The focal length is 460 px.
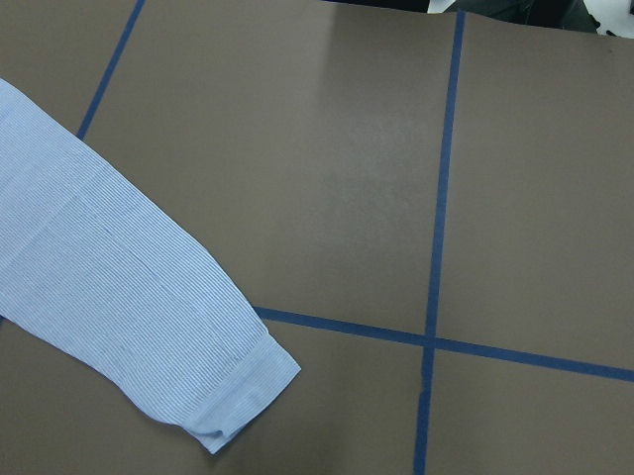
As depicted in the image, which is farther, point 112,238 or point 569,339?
point 112,238

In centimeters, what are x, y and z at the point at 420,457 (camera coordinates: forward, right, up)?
(38.1, 8.5, -18.5)

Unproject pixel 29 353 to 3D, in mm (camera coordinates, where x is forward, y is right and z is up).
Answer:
(419, -265, -108)

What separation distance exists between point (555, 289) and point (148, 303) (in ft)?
1.27

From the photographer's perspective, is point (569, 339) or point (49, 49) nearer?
point (569, 339)

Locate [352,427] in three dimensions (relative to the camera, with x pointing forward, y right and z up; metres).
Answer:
(0.391, 0.029, -0.164)

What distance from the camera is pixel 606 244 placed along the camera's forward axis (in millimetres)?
448

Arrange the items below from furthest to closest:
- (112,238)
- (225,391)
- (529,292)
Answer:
(112,238)
(529,292)
(225,391)

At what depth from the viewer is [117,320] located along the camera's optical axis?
1.414ft

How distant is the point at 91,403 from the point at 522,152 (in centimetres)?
48.7

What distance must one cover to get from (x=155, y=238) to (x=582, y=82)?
50.3 cm

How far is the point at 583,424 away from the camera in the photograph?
38.8 cm

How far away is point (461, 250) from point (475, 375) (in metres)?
0.12

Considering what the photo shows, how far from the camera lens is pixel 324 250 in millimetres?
451

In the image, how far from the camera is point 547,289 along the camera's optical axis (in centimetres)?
43.2

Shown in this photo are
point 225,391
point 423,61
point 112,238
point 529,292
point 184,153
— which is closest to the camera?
point 225,391

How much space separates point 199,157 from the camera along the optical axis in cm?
49.4

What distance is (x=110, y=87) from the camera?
532 mm

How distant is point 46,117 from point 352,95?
1.142ft

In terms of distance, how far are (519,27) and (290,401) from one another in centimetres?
50.3

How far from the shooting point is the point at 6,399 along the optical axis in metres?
0.40

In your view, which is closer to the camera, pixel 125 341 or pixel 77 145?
pixel 125 341

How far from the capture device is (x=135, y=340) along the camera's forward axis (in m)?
0.42
